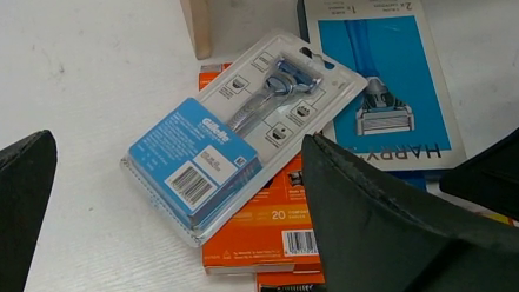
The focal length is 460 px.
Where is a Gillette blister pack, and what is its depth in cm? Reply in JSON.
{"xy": [219, 146], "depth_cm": 35.2}
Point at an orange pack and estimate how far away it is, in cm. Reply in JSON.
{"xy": [266, 238], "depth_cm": 32.8}
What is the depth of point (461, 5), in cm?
46.9
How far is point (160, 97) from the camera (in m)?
0.445
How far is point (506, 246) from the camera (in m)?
0.060
